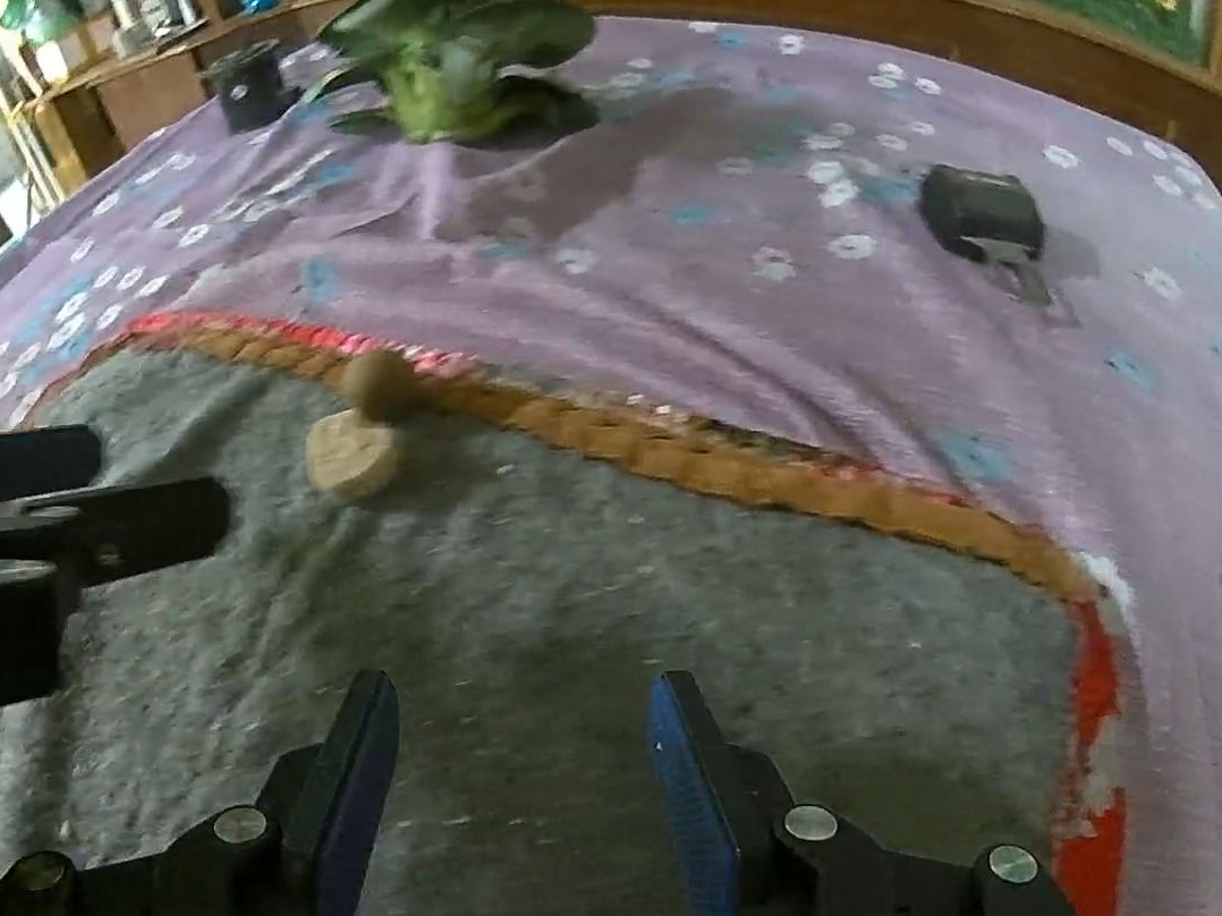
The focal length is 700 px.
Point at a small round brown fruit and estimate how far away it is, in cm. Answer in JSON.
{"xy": [376, 381], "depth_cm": 19.2}
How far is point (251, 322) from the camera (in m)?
0.255
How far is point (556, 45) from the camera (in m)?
0.301
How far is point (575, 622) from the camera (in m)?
0.161
